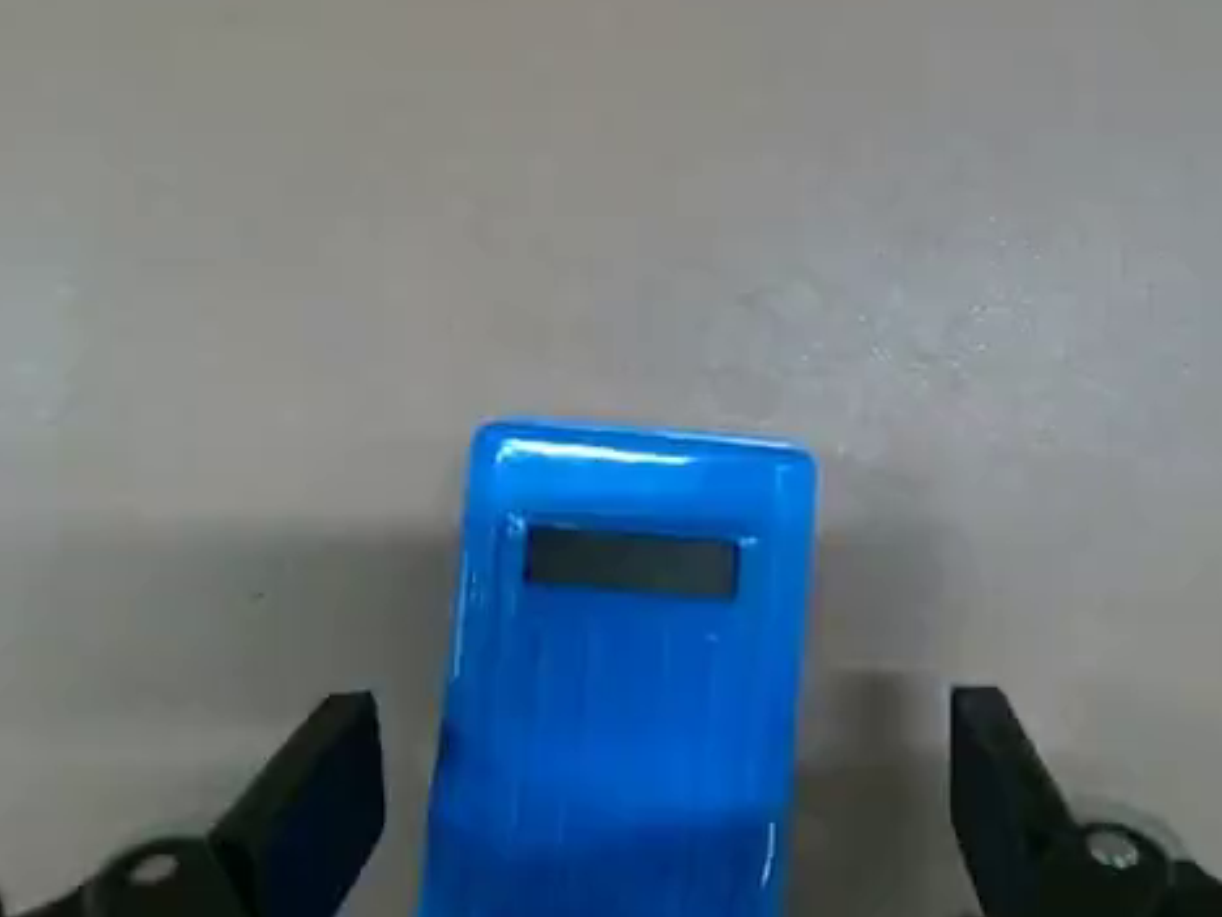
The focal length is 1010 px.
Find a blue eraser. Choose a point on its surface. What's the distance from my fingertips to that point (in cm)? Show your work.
Where the fingertips would meet: pixel (673, 701), depth ≈ 15.6 cm
Blue eraser: pixel (612, 785), depth ≈ 13.8 cm
Ahead = object depth - fingertip depth = 13.8 - 15.6 = -1.8 cm
Right of the fingertips ≈ -0.8 cm
Down from the fingertips ≈ 0.6 cm
Straight-line distance = sqrt(ahead^2 + right^2 + down^2) = sqrt((-1.8)^2 + (-0.8)^2 + 0.6^2) = 2.1 cm
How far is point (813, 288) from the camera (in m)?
0.181
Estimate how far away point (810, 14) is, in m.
0.188
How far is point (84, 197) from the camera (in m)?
0.189
